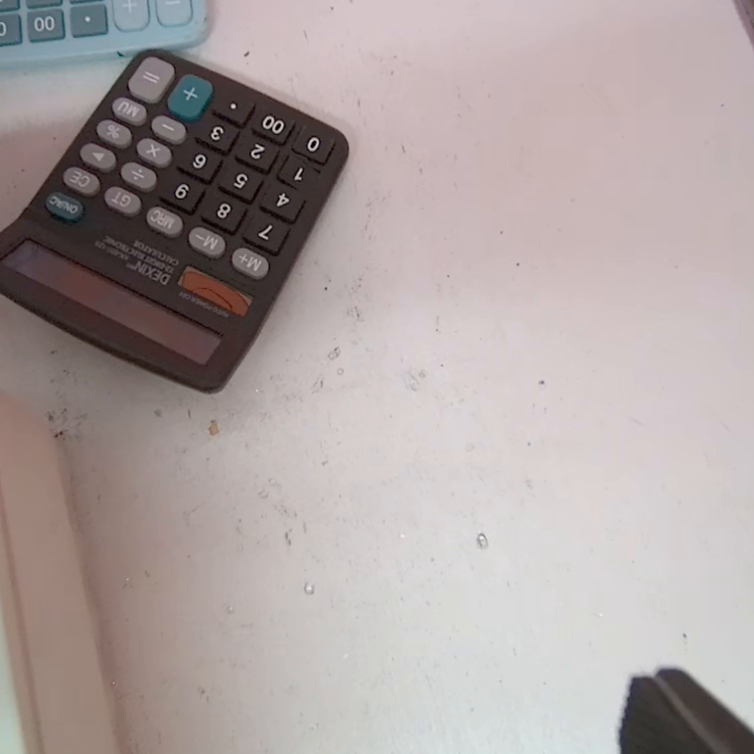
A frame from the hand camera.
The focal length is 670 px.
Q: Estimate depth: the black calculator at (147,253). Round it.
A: 30 cm
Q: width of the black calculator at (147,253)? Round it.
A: 12 cm
